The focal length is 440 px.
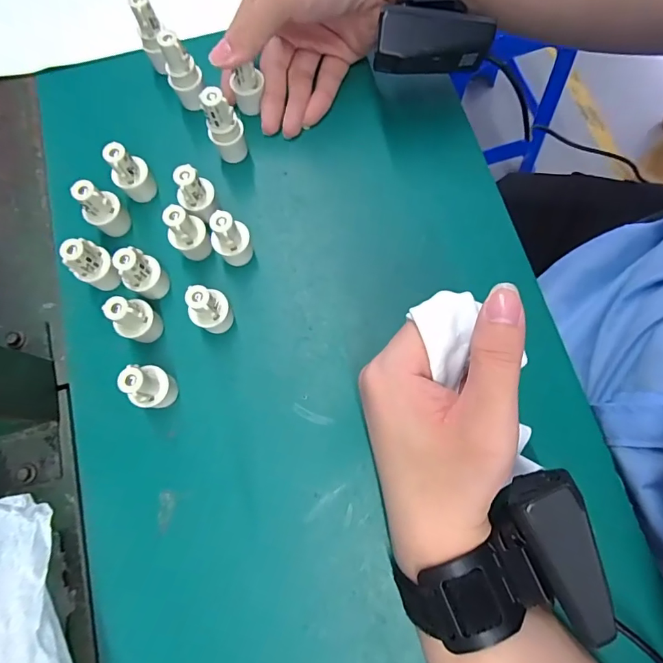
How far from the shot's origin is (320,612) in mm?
243

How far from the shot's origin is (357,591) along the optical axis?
0.801 ft

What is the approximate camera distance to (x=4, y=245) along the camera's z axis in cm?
31.2

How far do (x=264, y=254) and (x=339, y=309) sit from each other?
2.59 inches

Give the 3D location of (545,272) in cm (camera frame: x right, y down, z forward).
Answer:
(19.5, -5.3, 40.3)

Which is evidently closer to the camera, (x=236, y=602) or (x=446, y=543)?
(x=446, y=543)

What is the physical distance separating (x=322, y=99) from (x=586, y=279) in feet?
0.877

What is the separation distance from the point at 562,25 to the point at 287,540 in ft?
1.147

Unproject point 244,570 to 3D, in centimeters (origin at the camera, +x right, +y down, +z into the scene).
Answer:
(-4.9, 13.5, 25.0)

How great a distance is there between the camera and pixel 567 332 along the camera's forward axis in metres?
0.375

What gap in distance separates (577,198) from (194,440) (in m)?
0.413

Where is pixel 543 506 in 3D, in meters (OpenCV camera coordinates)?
(0.094, 0.077, 0.196)

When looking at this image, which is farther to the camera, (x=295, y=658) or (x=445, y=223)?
(x=445, y=223)

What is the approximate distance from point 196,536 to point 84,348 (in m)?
0.140

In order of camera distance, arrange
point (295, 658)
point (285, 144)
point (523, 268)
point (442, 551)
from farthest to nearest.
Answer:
1. point (285, 144)
2. point (523, 268)
3. point (295, 658)
4. point (442, 551)

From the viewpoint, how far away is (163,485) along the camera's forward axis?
26.3 cm

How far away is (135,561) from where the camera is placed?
9.84 inches

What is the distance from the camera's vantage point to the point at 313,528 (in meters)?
0.253

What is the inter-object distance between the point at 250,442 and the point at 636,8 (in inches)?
13.29

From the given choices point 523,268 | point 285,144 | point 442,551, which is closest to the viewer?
point 442,551

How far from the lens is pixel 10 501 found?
226mm

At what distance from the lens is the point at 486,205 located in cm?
29.9

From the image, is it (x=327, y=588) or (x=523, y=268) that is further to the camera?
(x=523, y=268)
